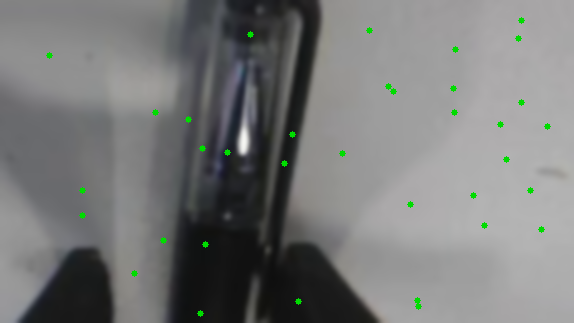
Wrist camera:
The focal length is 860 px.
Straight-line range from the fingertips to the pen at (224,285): 0.7 centimeters.
